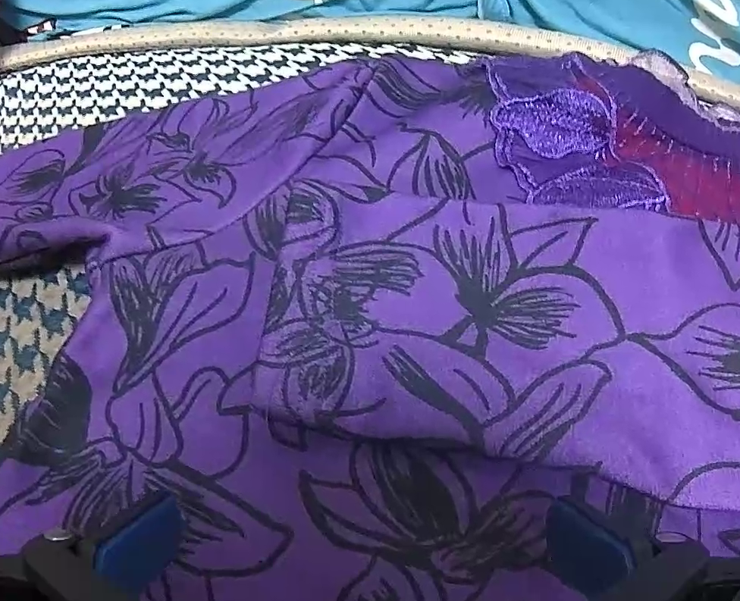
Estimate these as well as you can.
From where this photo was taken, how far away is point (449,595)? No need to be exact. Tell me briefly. 6 inches or so.
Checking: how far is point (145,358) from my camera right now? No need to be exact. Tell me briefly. Around 8 inches.
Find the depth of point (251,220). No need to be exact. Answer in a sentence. Its depth is about 9 inches.
